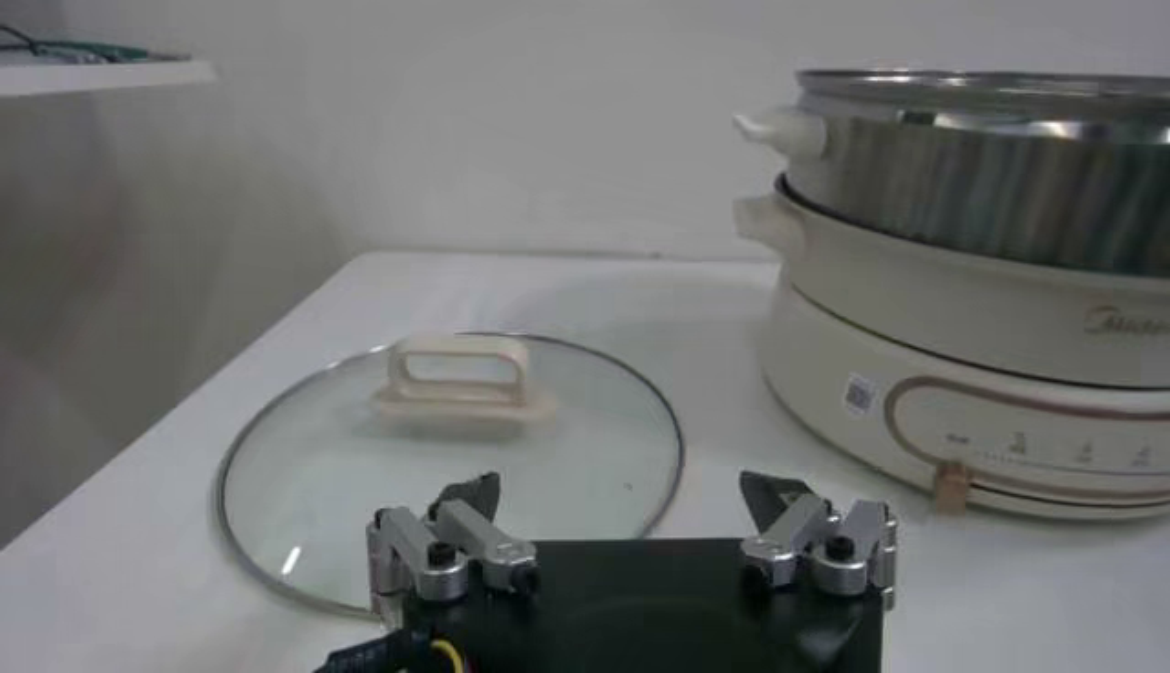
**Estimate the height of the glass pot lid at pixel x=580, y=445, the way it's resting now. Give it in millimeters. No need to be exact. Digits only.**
63

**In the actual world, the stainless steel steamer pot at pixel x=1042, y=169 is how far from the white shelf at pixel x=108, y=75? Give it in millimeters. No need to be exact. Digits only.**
587

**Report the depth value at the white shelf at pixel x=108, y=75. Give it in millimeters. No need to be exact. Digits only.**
434

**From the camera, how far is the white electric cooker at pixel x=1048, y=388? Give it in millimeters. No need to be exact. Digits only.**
288

